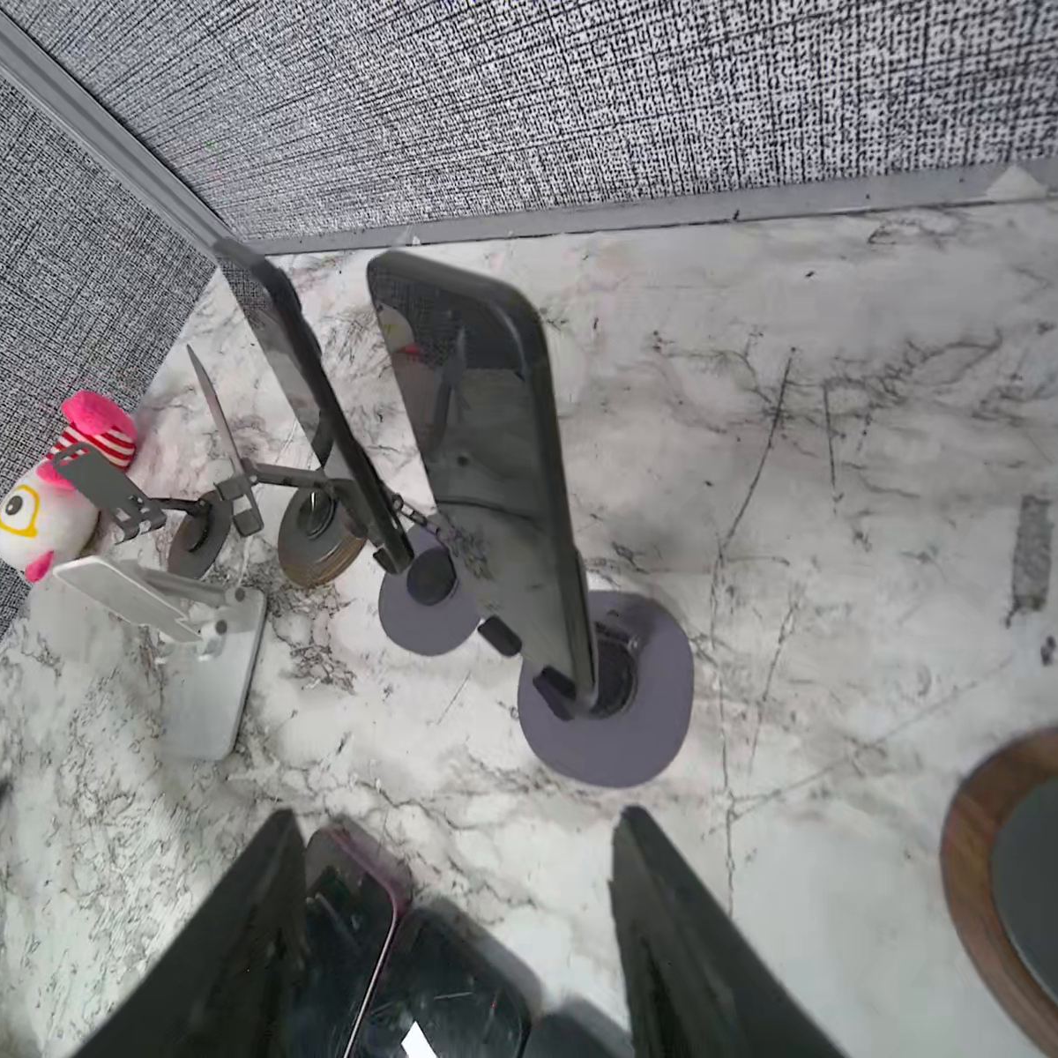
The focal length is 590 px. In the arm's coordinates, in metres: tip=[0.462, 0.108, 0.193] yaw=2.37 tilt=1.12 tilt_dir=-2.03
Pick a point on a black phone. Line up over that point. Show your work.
Black phone: pixel (355, 901)
Spot straight below the gripper: (699, 875)
Offset right in the picture ≈ -0.162 m
Offset up in the picture ≈ -0.006 m
Picture right, in the arm's axes = (cos(yaw), sin(yaw)) = (cos(2.37), sin(2.37)) = (-0.717, 0.697)
Picture up, in the arm's axes = (-sin(yaw), cos(yaw)) = (-0.697, -0.717)
Move = offset right × picture right + offset up × picture up = -0.162 × (-0.717, 0.697) + (-0.006) × (-0.697, -0.717) = (0.120, -0.109) m
New position = tip + move = (0.462, 0.108) + (0.120, -0.109) = (0.582, -0.001) m
Length of the move = √(0.120² + (-0.109)²) = 0.162 m
Lined up to begin with (within 0.02 m)? 0.162 ≥ 0.02, so no
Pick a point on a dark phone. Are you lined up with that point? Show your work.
Dark phone: pixel (461, 328)
Spot straight below the gripper: (699, 875)
Offset right in the picture ≈ 0.007 m, after correcting for the viewing angle (in raw pixels, the point is left of the landing spot)
Offset up in the picture ≈ 0.103 m
Picture right, in the arm's axes = (cos(yaw), sin(yaw)) = (cos(2.37), sin(2.37)) = (-0.717, 0.697)
Picture up, in the arm's axes = (-sin(yaw), cos(yaw)) = (-0.697, -0.717)
Move = offset right × picture right + offset up × picture up = 0.007 × (-0.717, 0.697) + 0.103 × (-0.697, -0.717) = (-0.077, -0.069) m
New position = tip + move = (0.462, 0.108) + (-0.077, -0.069) = (0.385, 0.039) m
Length of the move = √((-0.077)² + (-0.069)²) = 0.103 m
Lined up (within 0.02 m)? 0.103 ≥ 0.02, so no
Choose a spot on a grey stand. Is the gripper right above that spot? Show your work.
Grey stand: pixel (614, 747)
Spot straight below the gripper: (699, 875)
Offset right in the picture ≈ -0.026 m
Offset up in the picture ≈ 0.046 m
Picture right, in the arm's axes = (cos(yaw), sin(yaw)) = (cos(2.37), sin(2.37)) = (-0.717, 0.697)
Picture up, in the arm's axes = (-sin(yaw), cos(yaw)) = (-0.697, -0.717)
Move = offset right × picture right + offset up × picture up = -0.026 × (-0.717, 0.697) + 0.046 × (-0.697, -0.717) = (-0.013, -0.051) m
New position = tip + move = (0.462, 0.108) + (-0.013, -0.051) = (0.449, 0.057) m
Length of the move = √((-0.013)² + (-0.051)²) = 0.053 m
Lined up (within 0.02 m)? 0.053 ≥ 0.02, so no
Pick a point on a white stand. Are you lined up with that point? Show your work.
White stand: pixel (203, 614)
Spot straight below the gripper: (699, 875)
Offset right in the picture ≈ -0.290 m
Offset up in the picture ≈ 0.153 m
Picture right, in the arm's axes = (cos(yaw), sin(yaw)) = (cos(2.37), sin(2.37)) = (-0.717, 0.697)
Picture up, in the arm's axes = (-sin(yaw), cos(yaw)) = (-0.697, -0.717)
Move = offset right × picture right + offset up × picture up = -0.290 × (-0.717, 0.697) + 0.153 × (-0.697, -0.717) = (0.101, -0.312) m
New position = tip + move = (0.462, 0.108) + (0.101, -0.312) = (0.563, -0.204) m
Length of the move = √(0.101² + (-0.312)²) = 0.328 m
Lined up (within 0.02 m)? 0.328 ≥ 0.02, so no
